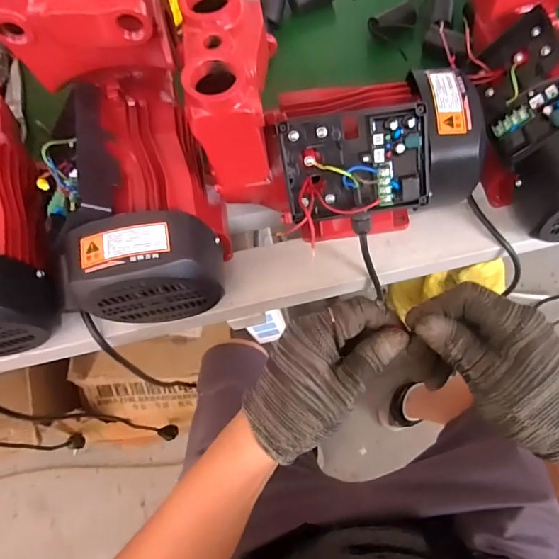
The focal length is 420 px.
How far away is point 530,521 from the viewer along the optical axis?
456 millimetres

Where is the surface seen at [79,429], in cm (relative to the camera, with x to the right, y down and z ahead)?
(-40.9, 31.8, 95.6)

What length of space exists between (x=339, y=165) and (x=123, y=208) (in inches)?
7.18

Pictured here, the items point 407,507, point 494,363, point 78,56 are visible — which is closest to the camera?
point 494,363

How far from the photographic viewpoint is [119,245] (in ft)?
1.131

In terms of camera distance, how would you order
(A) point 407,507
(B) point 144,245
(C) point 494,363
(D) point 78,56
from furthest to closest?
(A) point 407,507, (D) point 78,56, (B) point 144,245, (C) point 494,363

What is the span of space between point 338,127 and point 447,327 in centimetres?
19.3

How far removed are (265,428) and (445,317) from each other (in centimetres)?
14.8

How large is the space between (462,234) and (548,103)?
14.8 centimetres

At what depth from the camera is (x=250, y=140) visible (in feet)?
1.038

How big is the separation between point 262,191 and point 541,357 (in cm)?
26.9

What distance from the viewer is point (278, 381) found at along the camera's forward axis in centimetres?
29.4

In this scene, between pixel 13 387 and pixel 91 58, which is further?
pixel 13 387

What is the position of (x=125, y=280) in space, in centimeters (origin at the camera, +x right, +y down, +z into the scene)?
(-11.7, 0.1, 35.6)

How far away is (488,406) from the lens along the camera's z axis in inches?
10.24

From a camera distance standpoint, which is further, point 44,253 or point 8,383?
point 8,383

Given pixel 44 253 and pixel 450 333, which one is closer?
pixel 450 333

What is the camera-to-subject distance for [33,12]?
34.4 centimetres

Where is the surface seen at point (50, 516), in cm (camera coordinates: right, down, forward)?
(-53.8, 57.4, 109.7)

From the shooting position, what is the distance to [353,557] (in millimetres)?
377

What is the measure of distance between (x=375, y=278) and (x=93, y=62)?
32.3cm

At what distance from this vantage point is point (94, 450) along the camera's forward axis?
1.140 metres

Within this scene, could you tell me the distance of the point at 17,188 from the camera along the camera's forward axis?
430mm
